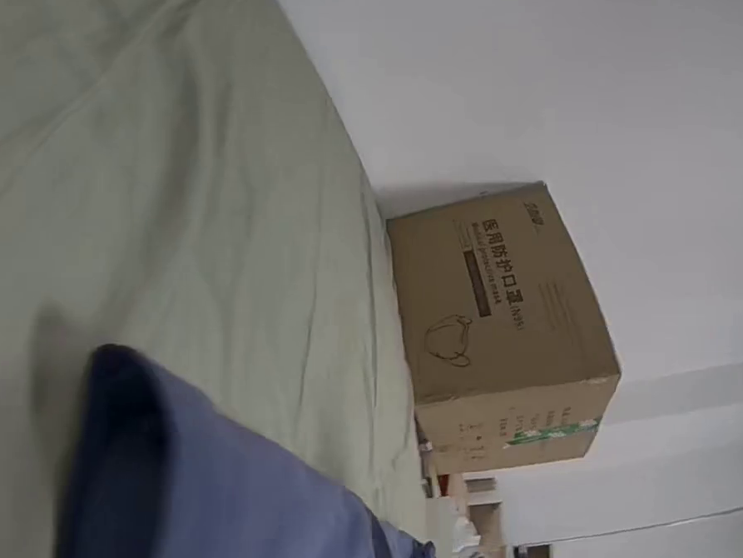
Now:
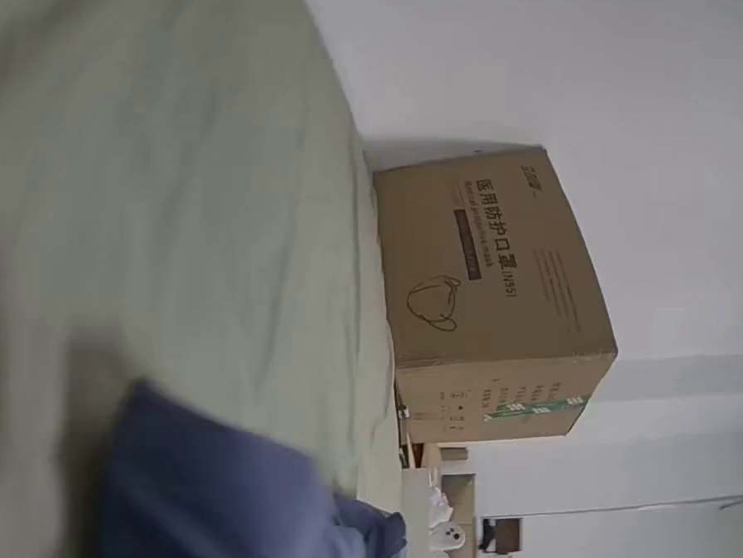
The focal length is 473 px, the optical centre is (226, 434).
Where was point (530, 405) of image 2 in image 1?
[545, 430]
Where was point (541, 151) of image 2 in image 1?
[542, 186]
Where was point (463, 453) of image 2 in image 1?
[490, 483]
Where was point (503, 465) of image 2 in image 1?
[531, 492]
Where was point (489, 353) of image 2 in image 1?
[503, 385]
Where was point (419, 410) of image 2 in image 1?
[441, 443]
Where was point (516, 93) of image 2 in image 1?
[513, 136]
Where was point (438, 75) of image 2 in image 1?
[440, 126]
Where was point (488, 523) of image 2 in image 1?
[519, 551]
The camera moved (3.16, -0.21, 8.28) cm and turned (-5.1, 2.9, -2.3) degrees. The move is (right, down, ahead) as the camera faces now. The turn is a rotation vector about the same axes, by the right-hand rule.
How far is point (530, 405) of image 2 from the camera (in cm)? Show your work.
In image 1: (545, 430)
Lens distortion: too large to triangulate
Estimated depth ≈ 102.1 cm
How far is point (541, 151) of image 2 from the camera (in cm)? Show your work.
In image 1: (542, 186)
Lens distortion: too large to triangulate
Estimated depth ≈ 91.3 cm
